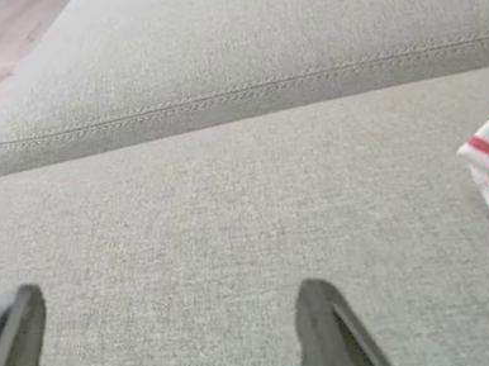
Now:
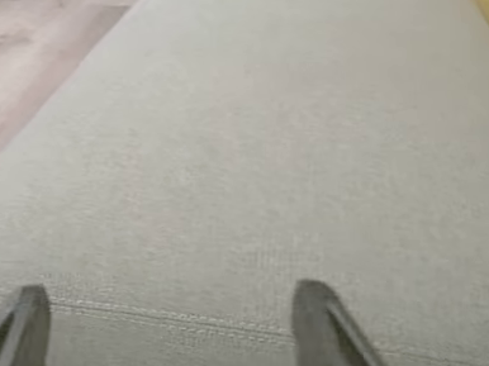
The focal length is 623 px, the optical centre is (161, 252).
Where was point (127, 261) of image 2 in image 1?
[129, 80]
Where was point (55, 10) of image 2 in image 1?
[26, 45]
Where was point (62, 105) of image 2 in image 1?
[50, 32]
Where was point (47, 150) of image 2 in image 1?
[46, 51]
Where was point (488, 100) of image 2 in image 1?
out of view
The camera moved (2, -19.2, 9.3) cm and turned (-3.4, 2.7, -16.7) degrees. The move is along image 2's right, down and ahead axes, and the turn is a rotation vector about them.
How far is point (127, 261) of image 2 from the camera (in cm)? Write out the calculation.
Match in image 1: (129, 80)
Lens distortion: small
Without the rotation = (129, 80) rotated by (3.4, -2.7, 16.7) degrees = (156, 33)
Parallax in y = 33 - 261 = -228 px
Pixels from centre = 33 - 252 = -219 px
Depth = (focal length × move down - pixels from centre × move ahead) / parallax = (623 × (-19.2) - (-219) × 9.3) / (-228) = (-11961.6 - (-2036.7)) / (-228) = -9924.9 / (-228) = 43.5 cm
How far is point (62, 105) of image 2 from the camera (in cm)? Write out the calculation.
Match in image 1: (50, 32)
Lens distortion: small
Without the rotation = (50, 32) rotated by (3.4, -2.7, 16.7) degrees = (93, -40)
Parallax in y = -40 - 105 = -145 px
Pixels from centre = -40 - 252 = -292 px
Depth = (focal length × move down - pixels from centre × move ahead) / parallax = (623 × (-19.2) - (-292) × 9.3) / (-145) = (-11961.6 - (-2715.6)) / (-145) = -9246 / (-145) = 63.8 cm
